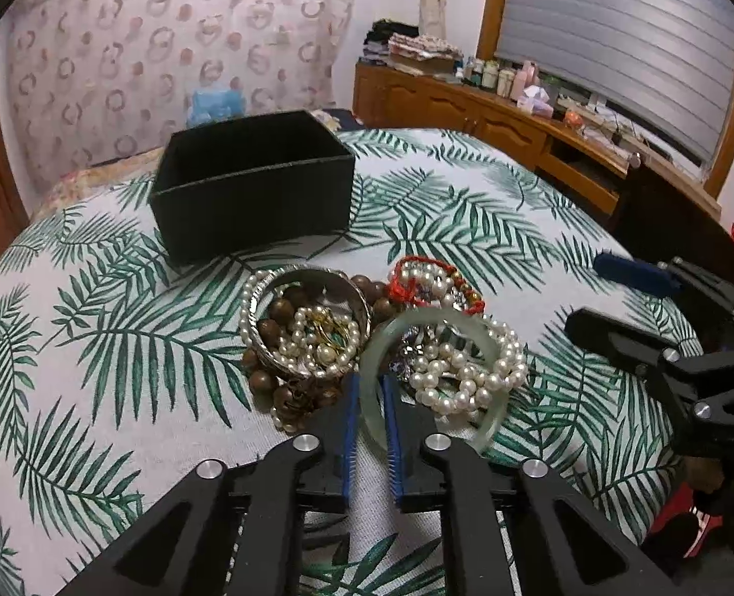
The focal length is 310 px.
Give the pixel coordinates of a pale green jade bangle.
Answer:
(426, 322)

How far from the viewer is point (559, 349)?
16.7 cm

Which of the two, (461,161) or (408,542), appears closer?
(408,542)

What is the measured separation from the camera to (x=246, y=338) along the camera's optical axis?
13.1 centimetres

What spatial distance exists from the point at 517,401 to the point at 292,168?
0.584 ft

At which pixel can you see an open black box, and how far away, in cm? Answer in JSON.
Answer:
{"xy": [250, 187], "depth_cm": 16.3}

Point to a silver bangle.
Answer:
[265,283]

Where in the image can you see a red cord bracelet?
(413, 271)

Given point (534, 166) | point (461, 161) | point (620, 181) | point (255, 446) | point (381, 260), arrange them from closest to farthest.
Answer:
point (255, 446), point (381, 260), point (461, 161), point (620, 181), point (534, 166)

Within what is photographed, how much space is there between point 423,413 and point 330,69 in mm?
2272

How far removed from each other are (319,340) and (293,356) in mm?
14

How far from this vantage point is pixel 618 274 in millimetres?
141

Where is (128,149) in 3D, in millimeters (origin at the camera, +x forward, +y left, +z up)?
(1368, 1488, 934)

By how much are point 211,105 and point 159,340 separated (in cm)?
197.2

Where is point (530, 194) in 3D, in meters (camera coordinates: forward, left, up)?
(0.307, -0.184, 0.118)

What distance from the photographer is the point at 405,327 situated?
134 mm

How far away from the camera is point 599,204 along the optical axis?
2.828 feet

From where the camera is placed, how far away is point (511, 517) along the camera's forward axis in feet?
0.194

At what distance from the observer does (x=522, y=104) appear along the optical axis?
40.48 inches

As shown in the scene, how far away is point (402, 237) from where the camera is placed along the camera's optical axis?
0.725ft

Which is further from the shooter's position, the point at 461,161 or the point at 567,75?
the point at 567,75
